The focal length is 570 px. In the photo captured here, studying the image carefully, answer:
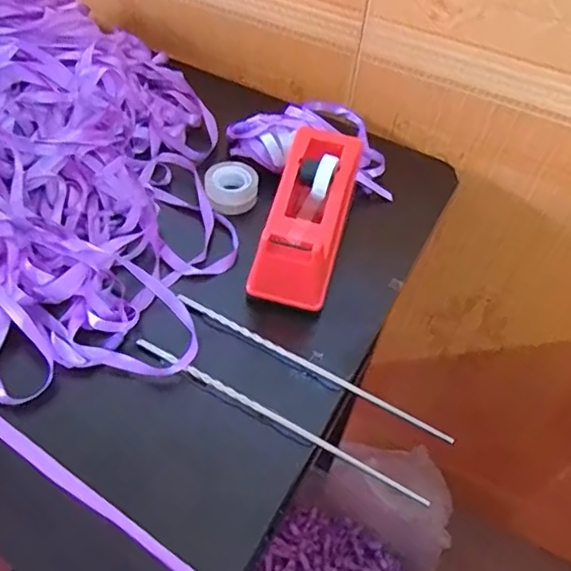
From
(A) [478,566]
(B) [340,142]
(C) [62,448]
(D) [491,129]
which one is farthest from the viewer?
(A) [478,566]

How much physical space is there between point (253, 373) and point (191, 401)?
0.050 m

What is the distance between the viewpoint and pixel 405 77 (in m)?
0.591

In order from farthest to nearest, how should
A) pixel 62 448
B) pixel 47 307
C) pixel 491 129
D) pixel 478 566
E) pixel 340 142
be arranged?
pixel 478 566 → pixel 491 129 → pixel 340 142 → pixel 47 307 → pixel 62 448

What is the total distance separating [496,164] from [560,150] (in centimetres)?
6.2

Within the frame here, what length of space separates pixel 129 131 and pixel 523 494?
91.5 cm

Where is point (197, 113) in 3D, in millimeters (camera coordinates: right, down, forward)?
(-92, -180, 592)

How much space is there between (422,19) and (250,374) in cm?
37.7

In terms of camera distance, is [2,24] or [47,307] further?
[2,24]

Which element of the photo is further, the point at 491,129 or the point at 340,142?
the point at 491,129

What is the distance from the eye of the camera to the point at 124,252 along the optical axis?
1.513ft

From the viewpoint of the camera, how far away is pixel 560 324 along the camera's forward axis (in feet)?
2.297

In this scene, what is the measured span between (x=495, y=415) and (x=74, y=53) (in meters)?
0.861

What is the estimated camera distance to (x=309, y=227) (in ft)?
1.361

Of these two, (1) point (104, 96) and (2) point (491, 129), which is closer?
(1) point (104, 96)

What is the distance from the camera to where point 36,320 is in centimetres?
42.2

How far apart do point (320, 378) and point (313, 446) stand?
0.178ft

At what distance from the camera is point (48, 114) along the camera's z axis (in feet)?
1.634

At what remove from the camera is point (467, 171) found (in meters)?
0.621

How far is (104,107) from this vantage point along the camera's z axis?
521 mm

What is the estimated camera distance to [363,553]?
101.6 centimetres

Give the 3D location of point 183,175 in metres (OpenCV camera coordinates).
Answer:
(-0.106, -0.114, 0.587)

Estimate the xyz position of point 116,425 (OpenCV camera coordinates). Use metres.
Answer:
(-0.115, 0.095, 0.386)
